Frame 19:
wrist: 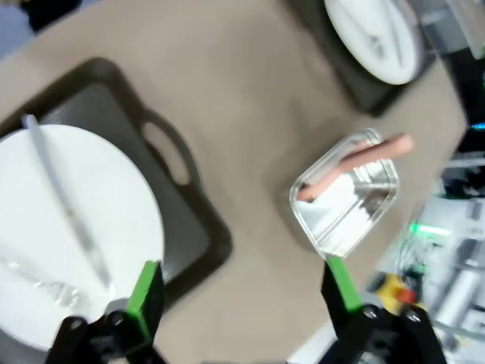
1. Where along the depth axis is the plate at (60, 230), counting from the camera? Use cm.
26.5 centimeters
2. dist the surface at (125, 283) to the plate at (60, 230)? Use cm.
9.5 centimeters
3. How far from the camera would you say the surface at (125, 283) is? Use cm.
28.9 centimeters
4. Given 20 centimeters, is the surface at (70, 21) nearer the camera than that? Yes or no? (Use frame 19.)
No
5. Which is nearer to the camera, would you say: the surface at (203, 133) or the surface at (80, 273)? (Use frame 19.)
The surface at (80, 273)
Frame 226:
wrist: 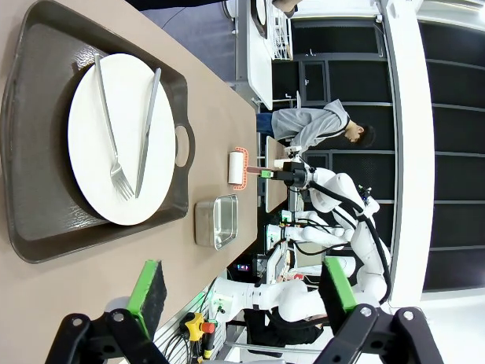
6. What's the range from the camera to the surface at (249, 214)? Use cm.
117.3 centimeters
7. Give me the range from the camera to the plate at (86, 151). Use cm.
32.0 centimeters
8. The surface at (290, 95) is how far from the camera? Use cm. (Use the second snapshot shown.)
495.0 centimeters
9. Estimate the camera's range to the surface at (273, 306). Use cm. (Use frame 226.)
110.8 centimeters
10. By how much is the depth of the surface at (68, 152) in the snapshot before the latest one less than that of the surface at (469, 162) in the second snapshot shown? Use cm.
337.4 centimeters
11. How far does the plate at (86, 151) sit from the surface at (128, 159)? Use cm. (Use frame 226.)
9.7 centimeters
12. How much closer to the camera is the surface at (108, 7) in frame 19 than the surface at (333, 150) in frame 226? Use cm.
436.5 centimeters
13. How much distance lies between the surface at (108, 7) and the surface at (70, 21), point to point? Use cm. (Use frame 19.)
5.3 centimeters
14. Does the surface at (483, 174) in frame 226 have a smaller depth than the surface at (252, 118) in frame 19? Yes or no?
No
